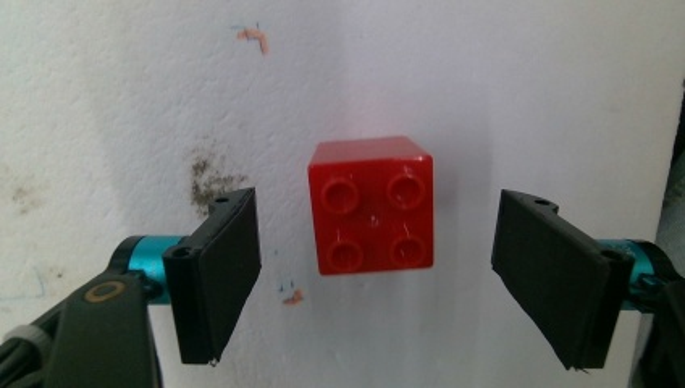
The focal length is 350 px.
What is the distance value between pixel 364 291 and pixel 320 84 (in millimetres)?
81

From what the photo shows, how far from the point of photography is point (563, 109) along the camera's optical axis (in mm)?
120

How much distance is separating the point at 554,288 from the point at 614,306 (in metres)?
0.012

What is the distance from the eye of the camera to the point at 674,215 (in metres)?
0.131

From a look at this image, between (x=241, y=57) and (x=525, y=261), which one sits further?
(x=241, y=57)

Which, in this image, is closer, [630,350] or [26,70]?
[26,70]

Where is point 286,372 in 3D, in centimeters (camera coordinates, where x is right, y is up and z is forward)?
(-2.5, -7.8, 15.4)

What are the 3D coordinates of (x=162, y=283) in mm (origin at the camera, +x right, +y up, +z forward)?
(-39, -19, 76)

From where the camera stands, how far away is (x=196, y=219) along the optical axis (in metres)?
0.134

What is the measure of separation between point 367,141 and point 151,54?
0.259 ft

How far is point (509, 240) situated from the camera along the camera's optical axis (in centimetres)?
9.3

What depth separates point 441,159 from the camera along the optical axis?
126 mm

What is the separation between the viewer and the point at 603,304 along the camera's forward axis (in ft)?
0.213

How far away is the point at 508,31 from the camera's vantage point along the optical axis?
4.48 inches

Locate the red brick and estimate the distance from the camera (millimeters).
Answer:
(372,204), 89 millimeters

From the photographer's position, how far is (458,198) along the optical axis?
0.426 feet

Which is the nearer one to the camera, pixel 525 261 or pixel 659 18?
pixel 525 261

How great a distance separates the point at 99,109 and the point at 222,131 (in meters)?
0.044
